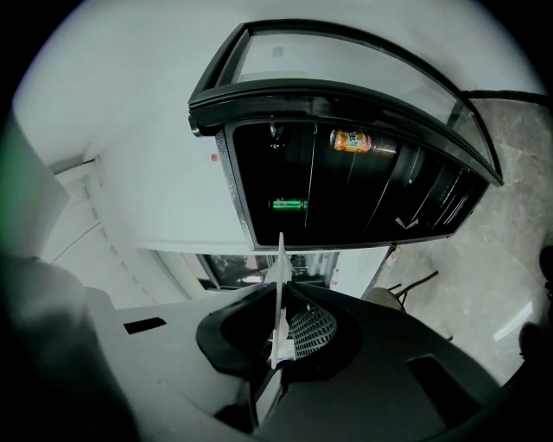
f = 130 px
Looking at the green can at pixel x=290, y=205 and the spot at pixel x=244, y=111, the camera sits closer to the spot at pixel x=244, y=111.
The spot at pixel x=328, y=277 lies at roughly 57.0 inches from the camera.
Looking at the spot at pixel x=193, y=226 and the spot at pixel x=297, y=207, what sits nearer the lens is the spot at pixel x=297, y=207.
